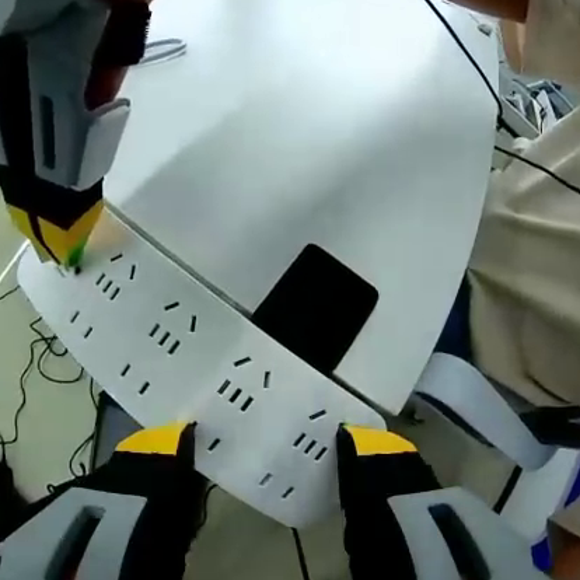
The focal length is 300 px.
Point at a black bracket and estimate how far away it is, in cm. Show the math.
Location: (315, 304)
Endpoints: (279, 279), (356, 336)
Apparent size = √((356 − 279)² + (336 − 279)²) = 96 px
True size ≈ 5.1 cm
Depth = focal length × true size / apparent size = 300 × 5.1 / 96 = 15.9 cm
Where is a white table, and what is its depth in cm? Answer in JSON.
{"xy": [283, 125], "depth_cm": 19.0}
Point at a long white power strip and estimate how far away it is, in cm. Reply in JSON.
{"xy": [185, 360], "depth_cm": 12.9}
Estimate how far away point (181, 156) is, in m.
0.18
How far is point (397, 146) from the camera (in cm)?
19.3
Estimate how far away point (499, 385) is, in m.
0.25
